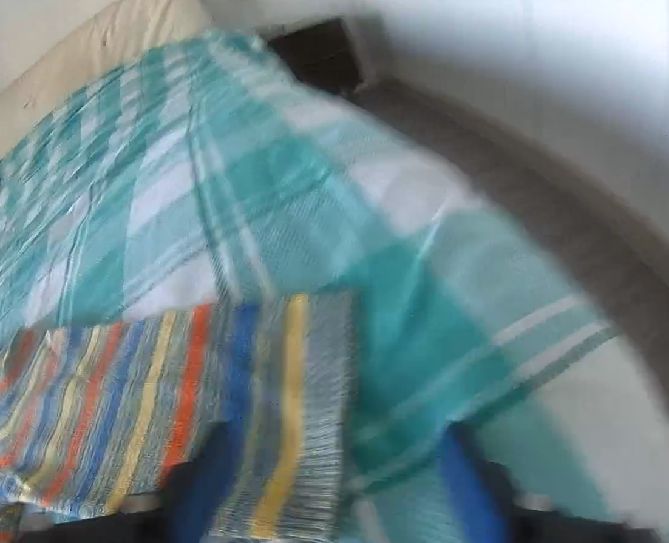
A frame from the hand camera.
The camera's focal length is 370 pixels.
I'd like the distance from the camera to point column 371, row 454. Measure in centimetres. Answer: 12.4 cm.
Which one's nearer, point column 336, row 29 or point column 647, row 290? Answer: Point column 647, row 290.
Say the depth of point column 492, row 369. Measure in centimetres. Answer: 13.2 cm.
Of point column 515, row 246 and point column 196, row 127, which one is farther from the camera? Answer: Point column 196, row 127.
